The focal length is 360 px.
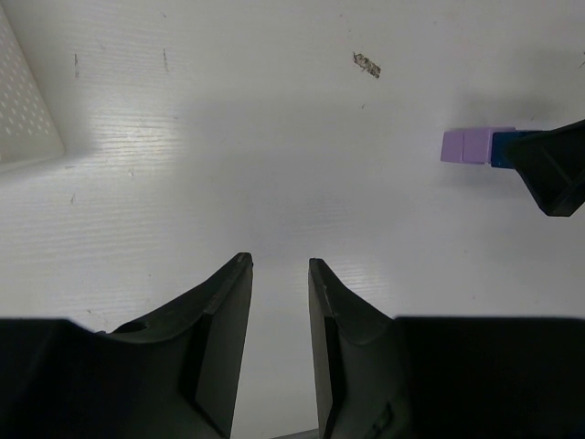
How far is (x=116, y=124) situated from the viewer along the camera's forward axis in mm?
282

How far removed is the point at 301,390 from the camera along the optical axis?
0.39 meters

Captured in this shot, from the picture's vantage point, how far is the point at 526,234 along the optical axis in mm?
422

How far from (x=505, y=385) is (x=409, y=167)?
13.85 inches

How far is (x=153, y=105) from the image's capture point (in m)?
0.29

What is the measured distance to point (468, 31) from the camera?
0.34 meters

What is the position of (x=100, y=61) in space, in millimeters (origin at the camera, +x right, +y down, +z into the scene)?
(-146, -122, 269)

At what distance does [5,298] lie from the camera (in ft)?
0.94

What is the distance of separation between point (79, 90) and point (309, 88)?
18.4 cm

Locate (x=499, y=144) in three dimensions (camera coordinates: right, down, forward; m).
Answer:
(0.176, -0.066, 0.303)

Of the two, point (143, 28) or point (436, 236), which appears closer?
point (143, 28)

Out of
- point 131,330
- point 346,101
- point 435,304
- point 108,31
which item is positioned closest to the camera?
point 131,330

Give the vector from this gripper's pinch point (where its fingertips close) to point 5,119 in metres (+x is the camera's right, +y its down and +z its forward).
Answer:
(-0.157, -0.075, 0.052)

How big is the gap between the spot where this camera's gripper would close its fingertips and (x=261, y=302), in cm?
21.1

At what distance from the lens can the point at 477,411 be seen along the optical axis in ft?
0.10

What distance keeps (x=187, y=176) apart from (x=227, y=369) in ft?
0.75

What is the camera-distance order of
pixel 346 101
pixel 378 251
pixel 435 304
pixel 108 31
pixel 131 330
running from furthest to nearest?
pixel 435 304
pixel 378 251
pixel 346 101
pixel 108 31
pixel 131 330

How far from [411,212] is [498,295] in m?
0.17

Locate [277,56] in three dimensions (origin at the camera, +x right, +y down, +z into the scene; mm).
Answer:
(-13, -141, 303)

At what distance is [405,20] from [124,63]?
24.6 cm

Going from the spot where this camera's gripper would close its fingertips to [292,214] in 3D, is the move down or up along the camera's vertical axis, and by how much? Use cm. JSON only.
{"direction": "up", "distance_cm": 2.5}

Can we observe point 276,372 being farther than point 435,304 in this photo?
No

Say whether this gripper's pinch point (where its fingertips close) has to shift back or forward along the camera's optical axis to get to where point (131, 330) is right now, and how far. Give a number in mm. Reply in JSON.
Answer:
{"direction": "back", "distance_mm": 77}

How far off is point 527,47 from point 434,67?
112mm

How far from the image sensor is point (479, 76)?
358 millimetres

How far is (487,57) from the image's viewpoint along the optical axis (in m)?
0.36

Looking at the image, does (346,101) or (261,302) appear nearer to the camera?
(346,101)
